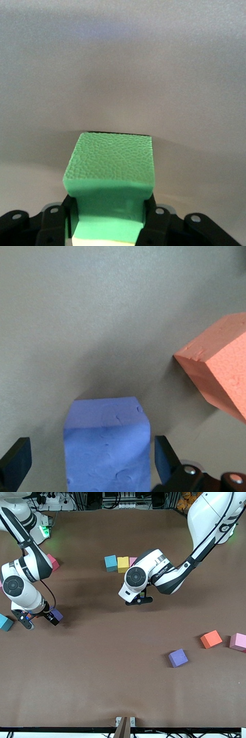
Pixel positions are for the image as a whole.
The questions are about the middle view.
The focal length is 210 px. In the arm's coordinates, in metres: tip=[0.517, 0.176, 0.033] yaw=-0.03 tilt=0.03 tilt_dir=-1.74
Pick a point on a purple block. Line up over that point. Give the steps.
Purple block: at (107, 446)
Going straight down, the gripper lands at: (93, 438)
Offset right in the image ≈ 0.011 m
Offset up in the image ≈ 0.004 m
Image right, in the arm's axes = (cos(yaw), sin(yaw)) = (cos(-0.03), sin(-0.03)) = (1.000, -0.030)
Image up, in the arm's axes = (-sin(yaw), cos(yaw)) = (0.030, 1.000)
Move = offset right * image right + offset up * image up = 0.011 * (1.000, -0.030) + 0.004 * (0.030, 1.000) = (0.011, 0.004) m
Goal = tip + move = (0.517, 0.176) + (0.011, 0.004) = (0.528, 0.180) m
Length of the move = sqrt(0.011^2 + 0.004^2) = 0.012 m
Lined up before the move (within 0.02 m)? 0.012 < 0.02, so yes
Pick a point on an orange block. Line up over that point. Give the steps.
Orange block: at (237, 371)
Going straight down, the gripper lands at: (93, 438)
Offset right in the image ≈ 0.096 m
Offset up in the image ≈ 0.056 m
Image right, in the arm's axes = (cos(yaw), sin(yaw)) = (cos(-0.03), sin(-0.03)) = (1.000, -0.030)
Image up, in the arm's axes = (-sin(yaw), cos(yaw)) = (0.030, 1.000)
Move = offset right * image right + offset up * image up = 0.096 * (1.000, -0.030) + 0.056 * (0.030, 1.000) = (0.098, 0.053) m
Goal = tip + move = (0.517, 0.176) + (0.098, 0.053) = (0.615, 0.229) m
Length of the move = sqrt(0.098^2 + 0.053^2) = 0.111 m
Lined up before the move (within 0.02 m)? 0.111 >= 0.02, so no
